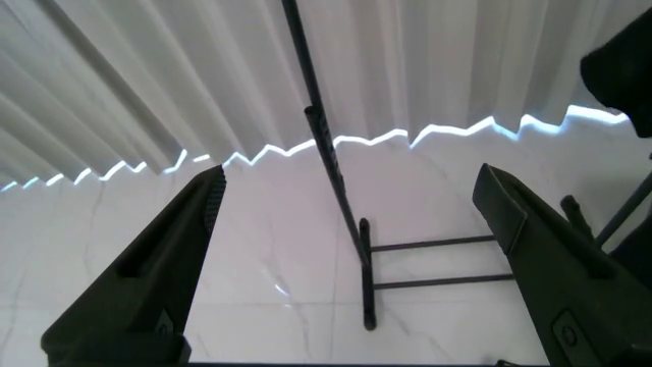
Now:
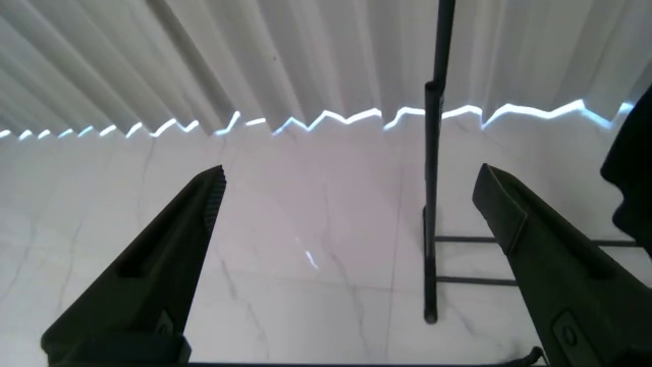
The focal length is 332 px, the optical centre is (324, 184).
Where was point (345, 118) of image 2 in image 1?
[286, 151]
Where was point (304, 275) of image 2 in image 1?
[251, 300]
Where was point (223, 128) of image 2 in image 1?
[171, 167]
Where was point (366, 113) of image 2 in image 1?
[304, 145]
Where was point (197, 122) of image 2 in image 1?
[144, 163]
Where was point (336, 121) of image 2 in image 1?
[278, 154]
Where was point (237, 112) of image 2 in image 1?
[184, 150]
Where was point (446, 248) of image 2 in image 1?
[381, 256]
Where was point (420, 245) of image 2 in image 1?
[356, 257]
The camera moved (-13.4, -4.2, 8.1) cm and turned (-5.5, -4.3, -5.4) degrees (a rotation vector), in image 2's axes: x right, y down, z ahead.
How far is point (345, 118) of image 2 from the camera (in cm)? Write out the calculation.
Match in image 1: (286, 151)
Lens distortion: small
Corrected for the turn = (286, 151) rotated by (5.5, 4.3, 5.4) degrees = (315, 116)
Parallax in x = 315 − 345 = -30 px
Pixels from centre = 315 − 324 = -9 px
Depth = (focal length × move right − pixels from centre × move ahead) ÷ parallax = (332 × (-13.4) − (-9) × 8.1) ÷ (-30) = (-4448.8 − (-72.9)) ÷ (-30) = -4375.9 ÷ (-30) = 145.9 cm
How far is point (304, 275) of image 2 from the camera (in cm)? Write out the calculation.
Match in image 1: (251, 300)
Lens distortion: small
Corrected for the turn = (251, 300) rotated by (5.5, 4.3, 5.4) degrees = (270, 258)
Parallax in x = 270 − 304 = -34 px
Pixels from centre = 270 − 324 = -54 px
Depth = (focal length × move right − pixels from centre × move ahead) ÷ parallax = (332 × (-13.4) − (-54) × 8.1) ÷ (-34) = (-4448.8 − (-437.4)) ÷ (-34) = -4011.4 ÷ (-34) = 118.0 cm
